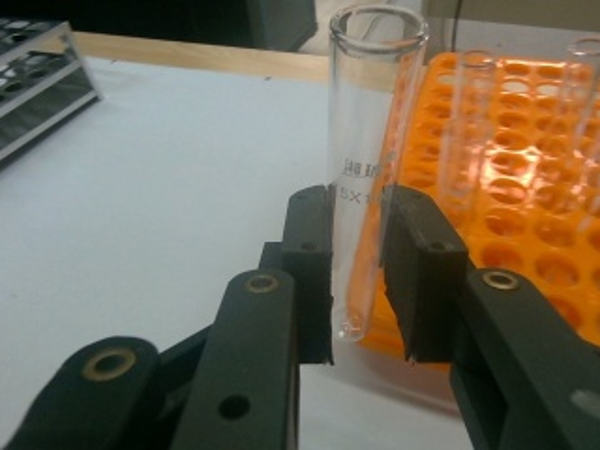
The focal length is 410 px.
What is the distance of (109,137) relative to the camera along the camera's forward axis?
367mm

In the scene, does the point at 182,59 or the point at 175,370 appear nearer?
the point at 175,370

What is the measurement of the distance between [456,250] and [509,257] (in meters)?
0.117

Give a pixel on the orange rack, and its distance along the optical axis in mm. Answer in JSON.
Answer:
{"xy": [550, 233], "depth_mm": 180}

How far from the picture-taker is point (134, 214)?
0.962 ft

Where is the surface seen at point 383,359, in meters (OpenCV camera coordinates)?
(0.041, 0.066, 0.197)

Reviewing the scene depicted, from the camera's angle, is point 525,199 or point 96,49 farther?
point 96,49

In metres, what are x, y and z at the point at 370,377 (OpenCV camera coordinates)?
(0.034, 0.073, 0.191)

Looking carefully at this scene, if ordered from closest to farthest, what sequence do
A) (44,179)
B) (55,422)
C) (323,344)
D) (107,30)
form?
1. (55,422)
2. (323,344)
3. (44,179)
4. (107,30)

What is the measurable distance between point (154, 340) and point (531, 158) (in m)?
0.225

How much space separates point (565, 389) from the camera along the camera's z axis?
47mm

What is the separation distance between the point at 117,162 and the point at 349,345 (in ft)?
0.806

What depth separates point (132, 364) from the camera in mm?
59

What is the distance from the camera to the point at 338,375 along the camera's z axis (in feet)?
0.636

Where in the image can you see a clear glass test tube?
(368, 141)

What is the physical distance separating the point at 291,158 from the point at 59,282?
0.575ft

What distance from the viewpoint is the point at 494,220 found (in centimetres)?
18.8

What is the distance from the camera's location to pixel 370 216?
81 millimetres

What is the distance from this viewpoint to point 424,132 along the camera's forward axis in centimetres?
24.4
